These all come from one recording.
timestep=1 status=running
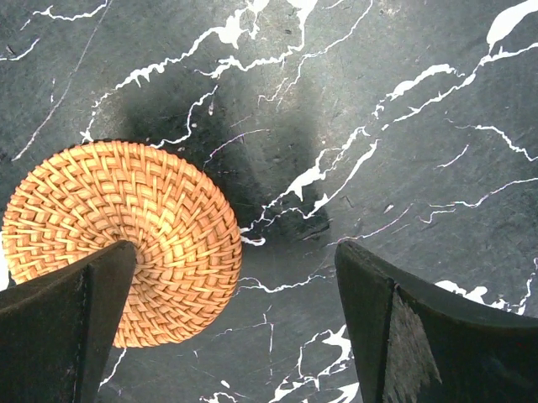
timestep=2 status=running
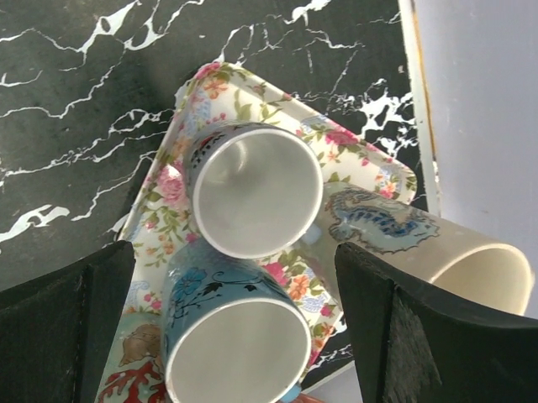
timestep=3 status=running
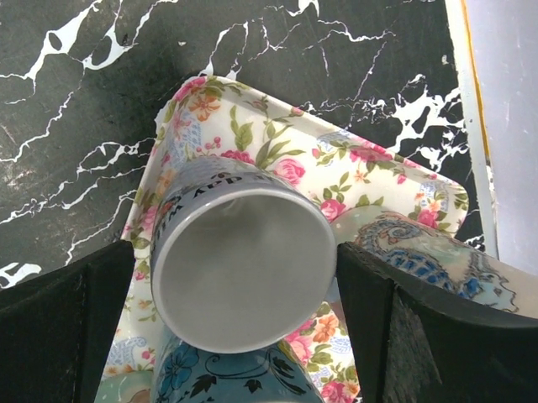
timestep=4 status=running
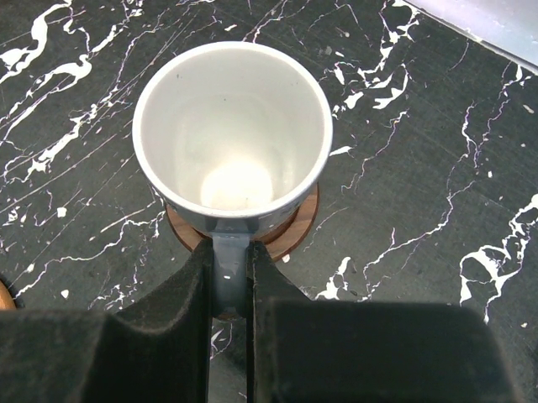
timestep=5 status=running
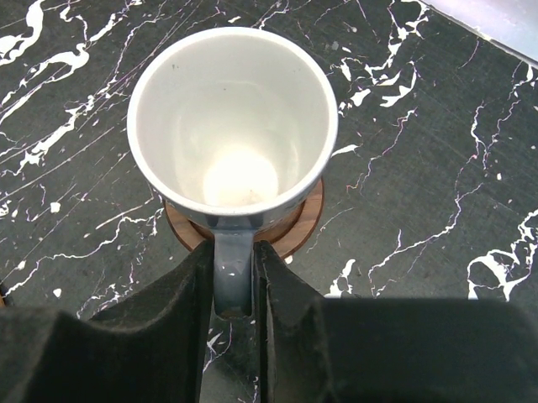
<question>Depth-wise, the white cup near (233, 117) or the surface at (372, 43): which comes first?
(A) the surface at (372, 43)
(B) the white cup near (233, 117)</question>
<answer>B</answer>
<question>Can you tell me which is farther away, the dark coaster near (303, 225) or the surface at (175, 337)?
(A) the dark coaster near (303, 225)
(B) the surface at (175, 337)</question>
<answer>A</answer>
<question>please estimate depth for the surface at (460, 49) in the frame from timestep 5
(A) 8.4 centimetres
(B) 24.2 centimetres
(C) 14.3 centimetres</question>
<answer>B</answer>
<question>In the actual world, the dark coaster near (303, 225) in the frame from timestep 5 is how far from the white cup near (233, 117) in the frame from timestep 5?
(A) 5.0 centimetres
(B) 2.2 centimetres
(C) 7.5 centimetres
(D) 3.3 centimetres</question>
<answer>C</answer>
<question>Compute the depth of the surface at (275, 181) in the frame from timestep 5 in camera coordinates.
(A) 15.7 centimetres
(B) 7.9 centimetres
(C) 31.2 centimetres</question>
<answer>A</answer>
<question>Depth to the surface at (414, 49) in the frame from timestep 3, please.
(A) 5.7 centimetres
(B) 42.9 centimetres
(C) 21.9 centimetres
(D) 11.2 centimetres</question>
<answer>C</answer>
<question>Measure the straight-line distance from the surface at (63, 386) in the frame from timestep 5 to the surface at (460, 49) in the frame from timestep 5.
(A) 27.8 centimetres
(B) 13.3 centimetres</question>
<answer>A</answer>
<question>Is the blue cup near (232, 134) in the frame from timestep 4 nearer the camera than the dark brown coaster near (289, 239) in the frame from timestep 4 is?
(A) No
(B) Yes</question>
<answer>B</answer>
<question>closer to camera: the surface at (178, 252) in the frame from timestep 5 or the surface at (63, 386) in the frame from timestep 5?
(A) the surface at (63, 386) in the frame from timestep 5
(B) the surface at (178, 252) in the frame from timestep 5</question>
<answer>A</answer>
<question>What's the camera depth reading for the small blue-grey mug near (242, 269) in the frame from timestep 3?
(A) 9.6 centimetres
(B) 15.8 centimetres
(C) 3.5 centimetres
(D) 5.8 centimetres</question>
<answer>B</answer>
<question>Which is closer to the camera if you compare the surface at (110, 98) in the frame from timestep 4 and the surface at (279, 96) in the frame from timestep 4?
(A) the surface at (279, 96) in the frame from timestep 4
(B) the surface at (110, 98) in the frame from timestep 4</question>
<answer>A</answer>
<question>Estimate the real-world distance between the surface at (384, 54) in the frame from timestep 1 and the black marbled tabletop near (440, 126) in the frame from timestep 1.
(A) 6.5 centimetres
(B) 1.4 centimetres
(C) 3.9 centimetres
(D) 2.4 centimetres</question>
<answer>C</answer>
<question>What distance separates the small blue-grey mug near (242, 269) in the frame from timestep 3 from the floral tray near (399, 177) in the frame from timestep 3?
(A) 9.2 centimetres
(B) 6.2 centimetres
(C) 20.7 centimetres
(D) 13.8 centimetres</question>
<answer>D</answer>
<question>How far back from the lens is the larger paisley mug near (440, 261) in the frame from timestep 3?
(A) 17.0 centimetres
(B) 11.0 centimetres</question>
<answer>A</answer>
